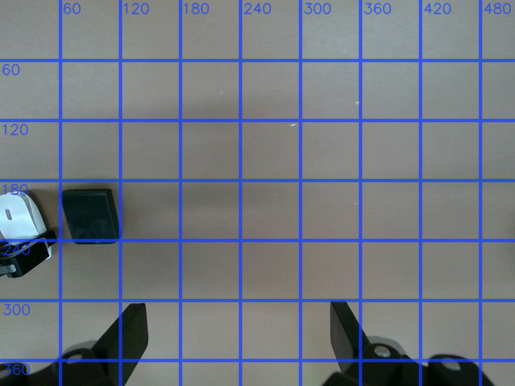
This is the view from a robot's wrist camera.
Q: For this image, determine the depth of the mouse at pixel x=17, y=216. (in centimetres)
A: Approx. 44.2 cm.
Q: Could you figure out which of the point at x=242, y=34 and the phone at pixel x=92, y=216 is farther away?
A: The phone at pixel x=92, y=216.
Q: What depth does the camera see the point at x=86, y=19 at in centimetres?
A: Approx. 37.0 cm.
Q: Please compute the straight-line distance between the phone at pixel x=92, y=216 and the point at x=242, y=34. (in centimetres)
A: Approx. 32.3 cm.
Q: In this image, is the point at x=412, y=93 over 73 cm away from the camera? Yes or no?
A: No.
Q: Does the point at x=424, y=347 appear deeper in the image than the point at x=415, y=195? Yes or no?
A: Yes.
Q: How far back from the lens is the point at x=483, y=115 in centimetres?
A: Approx. 37.0 cm.
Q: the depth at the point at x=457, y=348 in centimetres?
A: Approx. 49.8 cm.
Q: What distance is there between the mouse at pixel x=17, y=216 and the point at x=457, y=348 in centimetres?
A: Approx. 70.3 cm.
